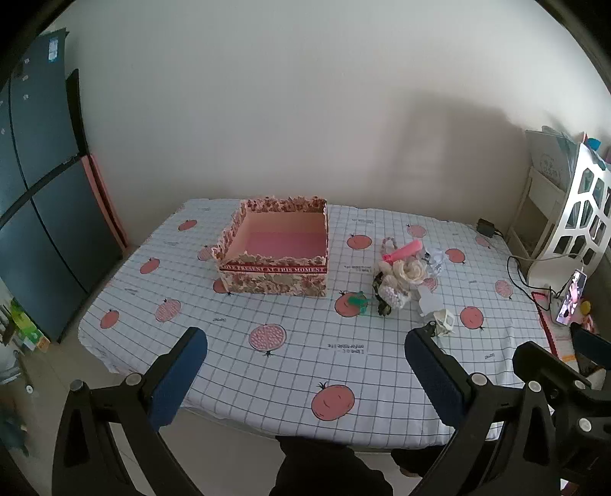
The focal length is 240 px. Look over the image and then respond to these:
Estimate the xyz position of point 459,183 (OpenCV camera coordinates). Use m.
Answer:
(0.546, -0.277, 0.659)

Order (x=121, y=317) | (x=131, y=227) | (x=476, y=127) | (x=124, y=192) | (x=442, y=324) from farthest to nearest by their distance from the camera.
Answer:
(x=131, y=227)
(x=124, y=192)
(x=476, y=127)
(x=121, y=317)
(x=442, y=324)

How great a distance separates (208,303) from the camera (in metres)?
0.50

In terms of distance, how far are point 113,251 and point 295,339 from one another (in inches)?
62.16

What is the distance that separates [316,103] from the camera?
0.62m

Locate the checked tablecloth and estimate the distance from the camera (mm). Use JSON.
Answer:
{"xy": [237, 317], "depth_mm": 473}

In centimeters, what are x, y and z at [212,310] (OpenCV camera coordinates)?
(-20.5, 10.7, 48.7)

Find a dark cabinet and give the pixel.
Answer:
(31, 215)

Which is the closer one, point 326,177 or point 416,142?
point 416,142

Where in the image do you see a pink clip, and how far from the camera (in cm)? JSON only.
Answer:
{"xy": [407, 250], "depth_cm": 51.4}

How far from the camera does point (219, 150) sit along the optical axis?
811 millimetres

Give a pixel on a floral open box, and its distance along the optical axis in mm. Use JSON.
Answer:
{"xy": [279, 248], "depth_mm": 622}

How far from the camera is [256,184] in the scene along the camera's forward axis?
879 mm

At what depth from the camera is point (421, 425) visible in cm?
28.1

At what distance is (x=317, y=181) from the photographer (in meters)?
0.81

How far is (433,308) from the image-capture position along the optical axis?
1.407ft

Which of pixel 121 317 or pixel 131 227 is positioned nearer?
pixel 121 317

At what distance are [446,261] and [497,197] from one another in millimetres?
412

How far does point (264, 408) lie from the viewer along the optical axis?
1.083 feet

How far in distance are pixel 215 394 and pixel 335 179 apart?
74.0 centimetres

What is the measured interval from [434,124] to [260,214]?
0.62m
